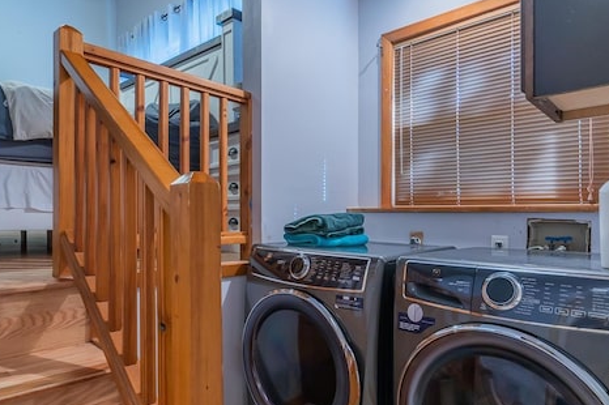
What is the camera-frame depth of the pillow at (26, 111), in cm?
204.5
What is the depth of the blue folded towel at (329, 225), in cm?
186.2
